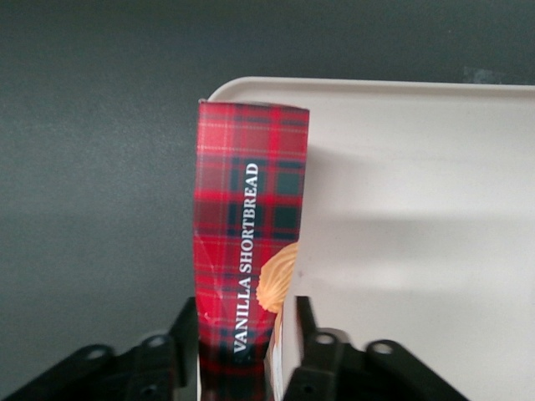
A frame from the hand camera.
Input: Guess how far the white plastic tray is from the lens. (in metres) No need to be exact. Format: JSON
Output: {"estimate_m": 0.22}
